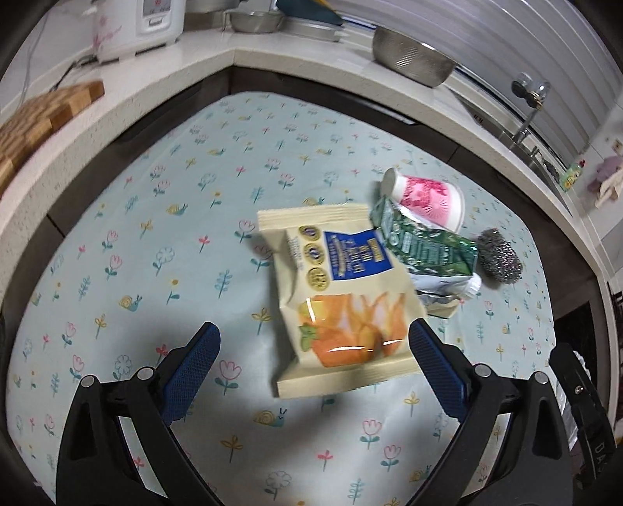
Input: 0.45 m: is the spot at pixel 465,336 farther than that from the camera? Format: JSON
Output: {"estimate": false}
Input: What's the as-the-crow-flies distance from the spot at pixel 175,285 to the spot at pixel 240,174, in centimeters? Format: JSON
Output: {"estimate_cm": 14}
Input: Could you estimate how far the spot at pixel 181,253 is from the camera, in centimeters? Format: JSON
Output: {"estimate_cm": 18}
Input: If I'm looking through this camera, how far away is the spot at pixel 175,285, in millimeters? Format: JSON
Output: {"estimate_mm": 163}
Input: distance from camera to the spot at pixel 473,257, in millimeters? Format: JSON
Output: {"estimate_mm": 184}
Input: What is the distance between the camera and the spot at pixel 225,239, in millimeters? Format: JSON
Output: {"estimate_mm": 194}
